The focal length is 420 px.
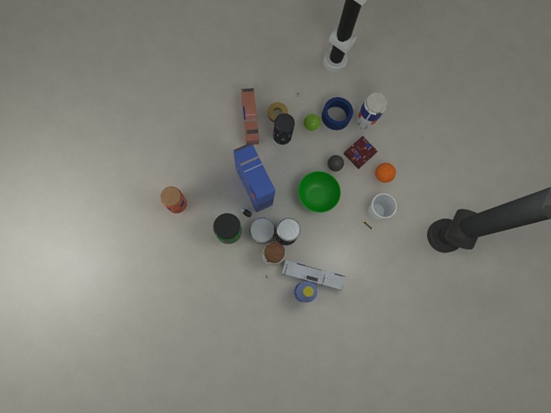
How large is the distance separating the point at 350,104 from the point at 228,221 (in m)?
0.596

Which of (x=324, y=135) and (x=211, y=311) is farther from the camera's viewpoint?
(x=324, y=135)

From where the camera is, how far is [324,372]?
132.3 centimetres

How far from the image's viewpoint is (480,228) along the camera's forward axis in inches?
45.35

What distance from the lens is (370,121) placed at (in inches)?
56.26

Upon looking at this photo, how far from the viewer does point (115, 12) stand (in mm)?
1554

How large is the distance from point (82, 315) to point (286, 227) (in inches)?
27.48

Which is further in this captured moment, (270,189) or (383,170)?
(383,170)

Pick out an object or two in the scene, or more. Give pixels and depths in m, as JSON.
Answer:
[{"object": "jar", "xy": [173, 199], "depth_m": 1.299}, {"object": "can", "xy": [287, 231], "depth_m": 1.300}, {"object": "bottle", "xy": [305, 292], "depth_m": 1.244}]

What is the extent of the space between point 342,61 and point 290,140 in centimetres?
35.2

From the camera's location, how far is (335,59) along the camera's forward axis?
1.493 metres

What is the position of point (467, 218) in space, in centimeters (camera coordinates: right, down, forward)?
(55.6, 3.5, 122.4)

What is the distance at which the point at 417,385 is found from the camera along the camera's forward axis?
1328mm

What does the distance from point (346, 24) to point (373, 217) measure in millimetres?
620

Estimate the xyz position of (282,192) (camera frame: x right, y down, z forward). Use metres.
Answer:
(0.022, -0.048, 1.440)

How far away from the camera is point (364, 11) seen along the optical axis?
160.7 cm

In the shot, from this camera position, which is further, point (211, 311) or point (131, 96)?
point (131, 96)

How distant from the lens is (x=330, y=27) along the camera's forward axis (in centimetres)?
158.5
